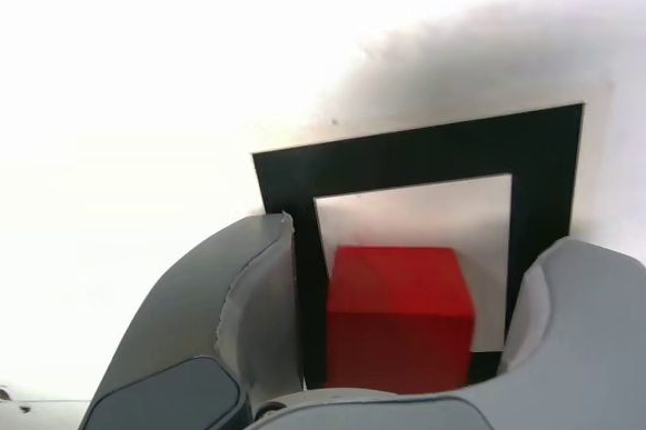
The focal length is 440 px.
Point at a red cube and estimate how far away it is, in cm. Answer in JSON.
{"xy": [399, 305], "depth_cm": 12.2}
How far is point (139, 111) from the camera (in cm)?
14.1
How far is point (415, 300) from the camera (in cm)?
12.3
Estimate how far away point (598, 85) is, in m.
0.12
